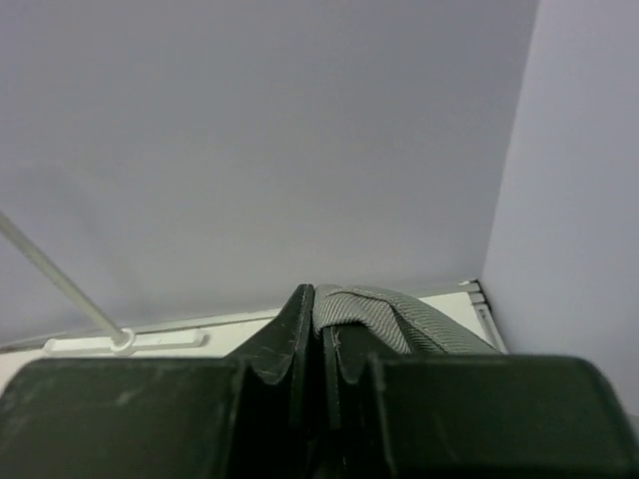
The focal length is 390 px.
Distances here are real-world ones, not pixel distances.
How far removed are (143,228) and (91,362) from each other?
0.75 meters

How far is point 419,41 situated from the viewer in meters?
0.52

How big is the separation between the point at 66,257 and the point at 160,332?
0.26 m

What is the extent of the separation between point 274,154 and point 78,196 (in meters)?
0.34

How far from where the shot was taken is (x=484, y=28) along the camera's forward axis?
51.8 cm

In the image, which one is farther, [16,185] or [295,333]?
[16,185]

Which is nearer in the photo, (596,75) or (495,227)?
(596,75)

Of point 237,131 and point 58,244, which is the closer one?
point 237,131

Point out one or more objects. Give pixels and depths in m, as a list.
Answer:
- wall (250,151): 0.622 m
- grey skirt (374,310): 0.111 m

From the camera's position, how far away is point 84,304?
747mm

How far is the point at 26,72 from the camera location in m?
0.52

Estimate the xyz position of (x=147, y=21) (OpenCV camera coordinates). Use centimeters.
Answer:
(-21.6, -27.5, 49.3)

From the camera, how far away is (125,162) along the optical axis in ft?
2.04

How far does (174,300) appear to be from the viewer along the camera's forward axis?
0.86 meters

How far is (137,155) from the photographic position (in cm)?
61.6

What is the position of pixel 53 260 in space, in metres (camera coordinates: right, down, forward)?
(-0.517, 0.045, 0.762)

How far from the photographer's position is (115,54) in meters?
0.51

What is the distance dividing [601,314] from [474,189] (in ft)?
0.96
